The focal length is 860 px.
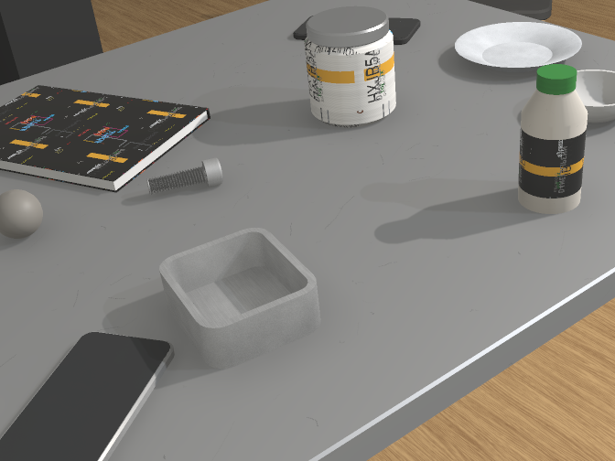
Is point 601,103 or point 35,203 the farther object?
point 601,103

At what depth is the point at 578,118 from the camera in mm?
665

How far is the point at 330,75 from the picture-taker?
33.21 inches

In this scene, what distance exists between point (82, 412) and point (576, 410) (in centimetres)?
131.3

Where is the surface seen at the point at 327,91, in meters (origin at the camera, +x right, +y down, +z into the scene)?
(0.020, -0.138, 0.856)

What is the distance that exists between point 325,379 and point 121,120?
460mm

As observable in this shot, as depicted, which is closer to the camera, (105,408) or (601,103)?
(105,408)

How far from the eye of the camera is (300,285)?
618 millimetres

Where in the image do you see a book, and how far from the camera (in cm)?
[74, 136], 89.1 cm

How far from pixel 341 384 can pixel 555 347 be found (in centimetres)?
136.0

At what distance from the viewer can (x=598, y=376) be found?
1.730 m

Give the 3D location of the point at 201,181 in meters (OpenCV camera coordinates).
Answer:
(-0.098, -0.045, 0.795)

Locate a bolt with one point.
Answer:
[189, 177]

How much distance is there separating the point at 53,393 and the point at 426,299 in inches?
10.52

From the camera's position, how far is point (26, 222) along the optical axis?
2.403 feet

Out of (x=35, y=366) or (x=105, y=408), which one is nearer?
(x=105, y=408)

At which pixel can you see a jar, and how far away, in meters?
[350, 66], 0.833 meters

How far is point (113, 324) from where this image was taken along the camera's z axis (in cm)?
63.8

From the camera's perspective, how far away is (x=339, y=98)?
85.4 centimetres

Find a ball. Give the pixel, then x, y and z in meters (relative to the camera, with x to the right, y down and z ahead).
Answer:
(16, 214), at (-0.245, -0.014, 0.727)

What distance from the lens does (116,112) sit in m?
0.933
